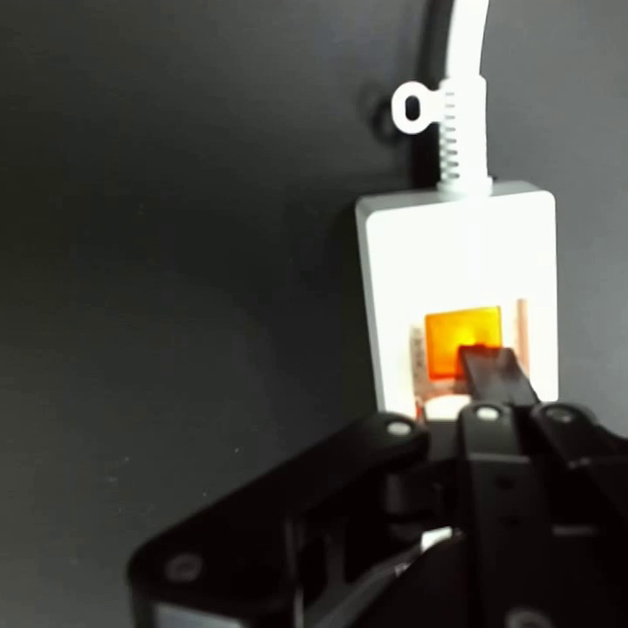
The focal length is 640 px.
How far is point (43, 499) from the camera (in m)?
0.211
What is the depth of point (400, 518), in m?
0.123
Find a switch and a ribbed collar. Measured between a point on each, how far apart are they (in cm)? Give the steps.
Switch: pixel (451, 333), depth ≈ 17.1 cm
Ribbed collar: pixel (470, 132), depth ≈ 16.7 cm
Gap across the image ≈ 5.3 cm
Depth gap = 17.1 - 16.7 = 0.4 cm
Straight-line distance = √(gap across the image² + depth gap²) = √(5.3² + 0.4²) = 5.3 cm
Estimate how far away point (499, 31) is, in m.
0.183
